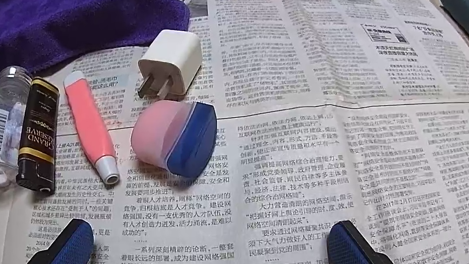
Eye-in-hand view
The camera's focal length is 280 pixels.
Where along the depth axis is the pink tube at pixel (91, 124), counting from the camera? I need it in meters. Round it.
Approximately 0.14 m.
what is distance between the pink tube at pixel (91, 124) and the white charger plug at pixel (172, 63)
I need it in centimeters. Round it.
Approximately 5 cm.
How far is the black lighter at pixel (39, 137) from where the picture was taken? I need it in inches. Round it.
Approximately 5 in.
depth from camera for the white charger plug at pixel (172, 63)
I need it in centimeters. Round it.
Approximately 14 cm.
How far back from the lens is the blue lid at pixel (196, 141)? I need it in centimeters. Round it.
Approximately 12 cm.
